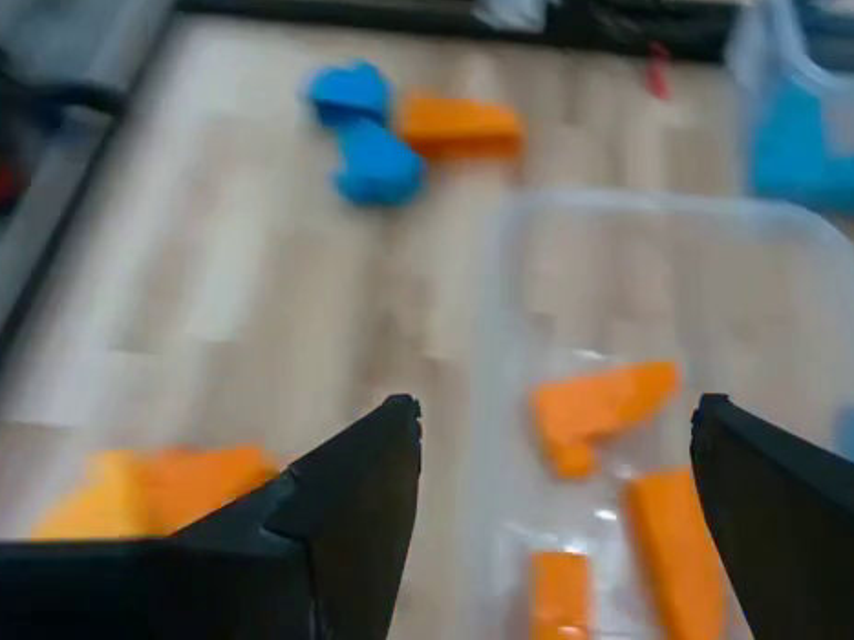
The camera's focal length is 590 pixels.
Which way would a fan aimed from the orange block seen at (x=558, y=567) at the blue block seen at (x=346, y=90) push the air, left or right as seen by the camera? left
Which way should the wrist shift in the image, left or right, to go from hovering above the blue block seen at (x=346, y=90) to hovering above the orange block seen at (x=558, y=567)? right
